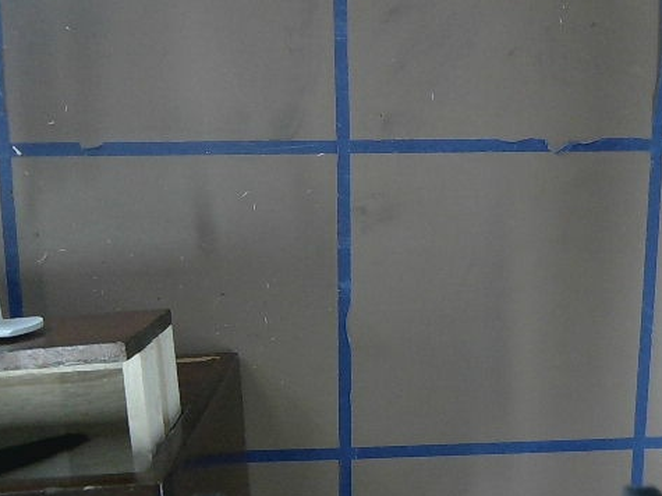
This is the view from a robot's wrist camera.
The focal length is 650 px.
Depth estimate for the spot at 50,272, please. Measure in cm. 49.0
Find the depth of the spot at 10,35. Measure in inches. 18.5
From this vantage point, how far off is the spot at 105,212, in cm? 48.5
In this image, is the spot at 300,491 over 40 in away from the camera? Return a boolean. false
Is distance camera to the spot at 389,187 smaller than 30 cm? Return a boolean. false
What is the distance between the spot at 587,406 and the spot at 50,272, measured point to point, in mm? 423
